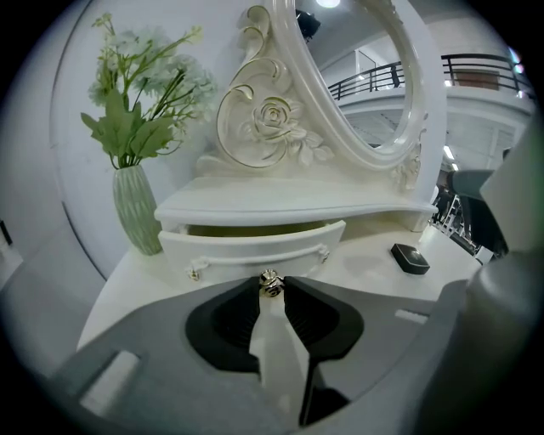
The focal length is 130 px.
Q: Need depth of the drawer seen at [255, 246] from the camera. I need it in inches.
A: It's about 4.1 inches away.
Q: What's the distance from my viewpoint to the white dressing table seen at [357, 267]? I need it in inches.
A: 6.9 inches.
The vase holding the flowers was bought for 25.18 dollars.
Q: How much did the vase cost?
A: 25.18 dollars
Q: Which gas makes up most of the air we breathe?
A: Nitrogen
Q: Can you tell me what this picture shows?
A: A gripper is in front of an ornate white dressing table with a mirror, a drawer and a vase of flowers.
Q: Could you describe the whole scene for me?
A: A white dressing table with carved floral decoration and a mirror stands against a pale wall, with a green vase of flowers on the left and a small black box on the right. A grey and black gripper reaches in from the bottom of the view. Behind the table on the right, a bright indoor space with a railed upper level can be seen.
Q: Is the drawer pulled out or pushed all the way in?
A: The drawer is partly open.
